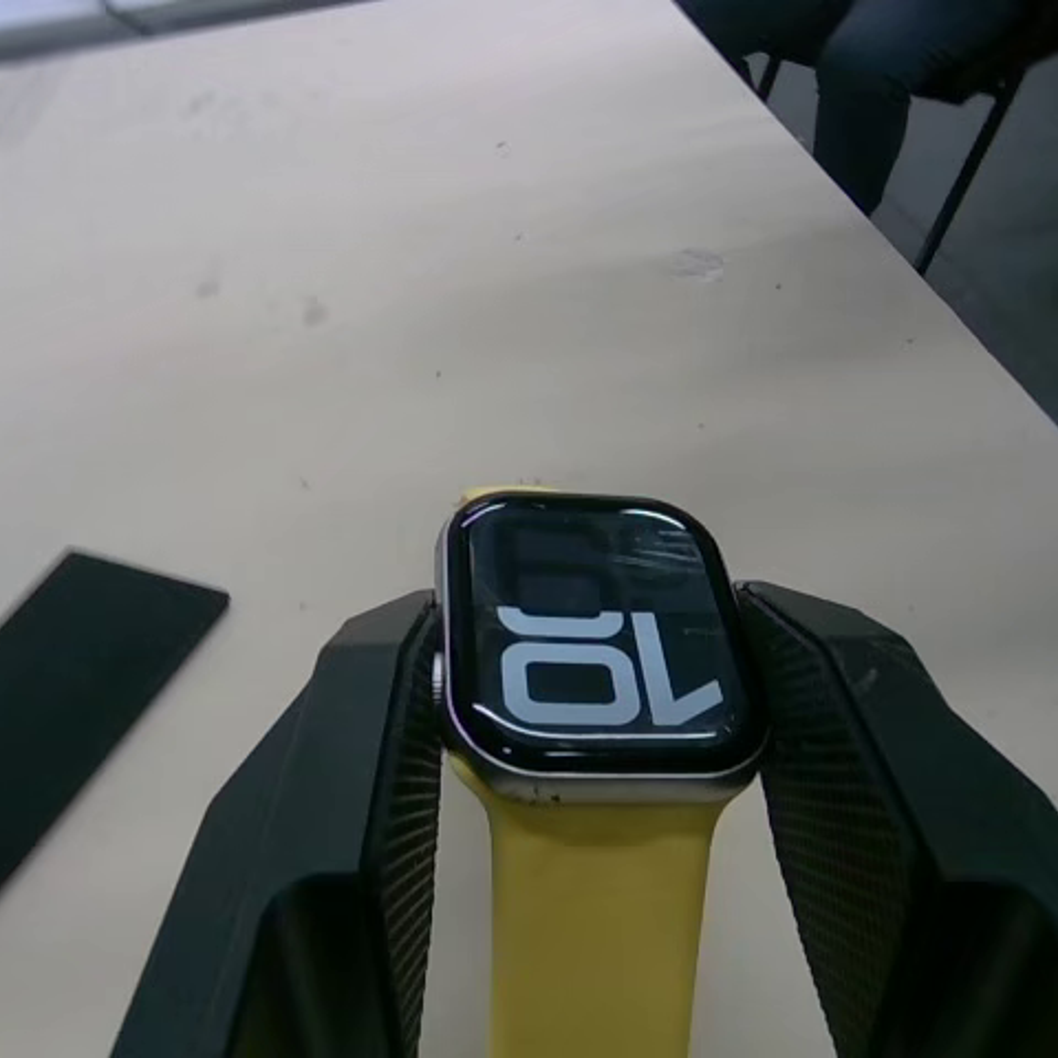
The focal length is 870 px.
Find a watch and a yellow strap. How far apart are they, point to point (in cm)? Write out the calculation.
Watch: pixel (600, 699), depth ≈ 8.6 cm
Yellow strap: pixel (600, 882), depth ≈ 8.6 cm
Gap in the image plane ≈ 1.8 cm
Depth gap = 8.6 - 8.6 = 0.0 cm
Distance = √(gap in the image plane² + depth gap²) = √(1.8² + 0.0²) = 1.8 cm
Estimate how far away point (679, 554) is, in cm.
10.3
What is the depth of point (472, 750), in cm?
8.2
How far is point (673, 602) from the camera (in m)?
0.097
